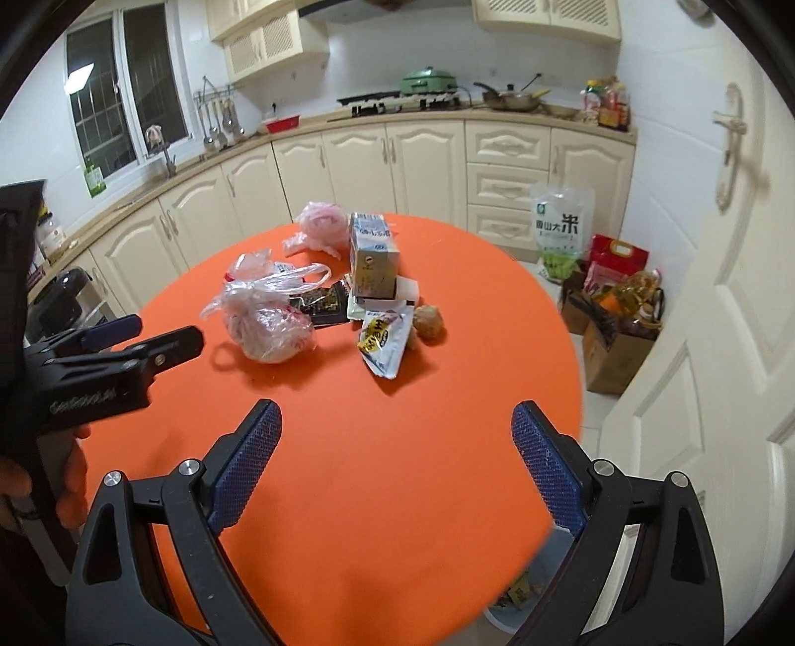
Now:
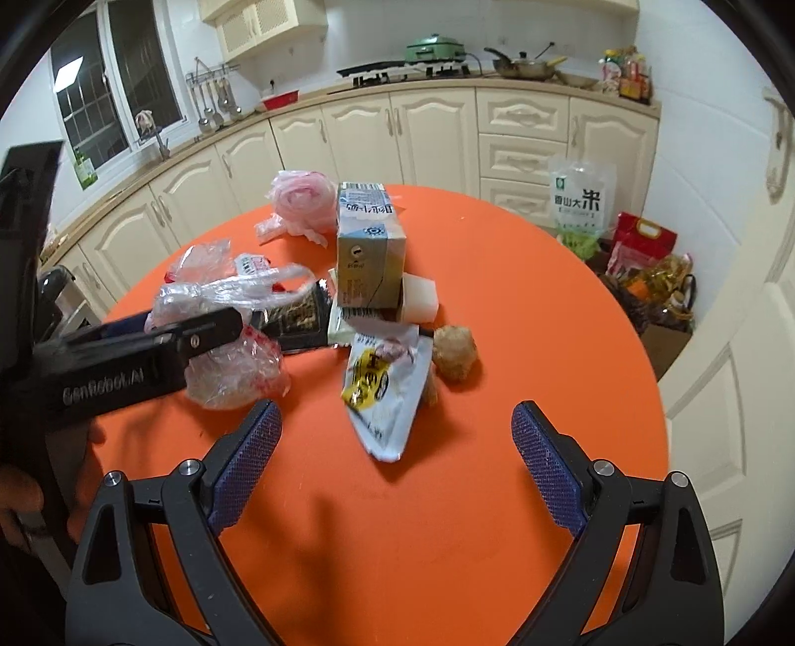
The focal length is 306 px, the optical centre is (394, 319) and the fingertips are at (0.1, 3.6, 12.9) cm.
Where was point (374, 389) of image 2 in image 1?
[378, 341]
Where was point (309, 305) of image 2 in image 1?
[333, 295]
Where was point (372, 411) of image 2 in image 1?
[377, 353]
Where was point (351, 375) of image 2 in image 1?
[364, 334]
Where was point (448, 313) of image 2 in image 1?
[426, 300]
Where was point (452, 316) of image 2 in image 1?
[428, 302]
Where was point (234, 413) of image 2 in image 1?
[278, 365]
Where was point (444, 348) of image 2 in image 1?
[421, 317]
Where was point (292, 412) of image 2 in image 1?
[314, 373]
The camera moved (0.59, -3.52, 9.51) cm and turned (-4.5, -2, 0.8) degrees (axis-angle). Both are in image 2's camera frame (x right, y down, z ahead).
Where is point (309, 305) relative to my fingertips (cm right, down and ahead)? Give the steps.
Same point in image 1: (333, 295)
Lens distortion: small
Corrected for the turn = (333, 295) rotated by (4.5, 2, -0.8) degrees = (343, 272)
Parallax in x = 343 − 309 = 34 px
Pixels from centre = 343 − 394 = -51 px
Depth = (focal length × move right − pixels from centre × move ahead) / parallax = (306 × 0.59 − (-51) × 9.51) / 34 = (180.54 − (-485.01)) / 34 = 665.55 / 34 = 19.6 cm
Right of the camera = (x − centre x) × depth / focal length = (309 − 394) × 19.6 / 306 = -5.4 cm
Down from the camera = (y − centre y) × depth / focal length = (305 − 319) × 19.6 / 306 = -0.9 cm
Offset = (right, down, depth) − fingertips = (-5.4, -0.9, 19.6) − (0.1, 3.6, 12.9) = (-5.5, -4.5, 6.7) cm
Is that point where the fingertips would close? no
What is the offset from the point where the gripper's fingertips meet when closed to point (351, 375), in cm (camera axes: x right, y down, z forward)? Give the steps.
Same point in image 1: (364, 334)
Lens distortion: small
Corrected for the turn = (364, 334) rotated by (4.5, 2, -0.8) degrees = (375, 310)
Parallax in y = 310 − 375 = -65 px
Pixels from centre = 310 − 319 = -9 px
Depth = (focal length × move down − pixels from centre × move ahead) / parallax = (306 × (-3.52) − (-9) × 9.51) / (-65) = (-1077.12 − (-85.59)) / (-65) = -991.53 / (-65) = 15.3 cm
Right of the camera = (x − centre x) × depth / focal length = (351 − 394) × 15.3 / 306 = -2.1 cm
Down from the camera = (y − centre y) × depth / focal length = (375 − 319) × 15.3 / 306 = 2.8 cm
Offset = (right, down, depth) − fingertips = (-2.1, 2.8, 15.3) − (0.1, 3.6, 12.9) = (-2.2, -0.8, 2.4) cm
Is that point where the fingertips would close? no
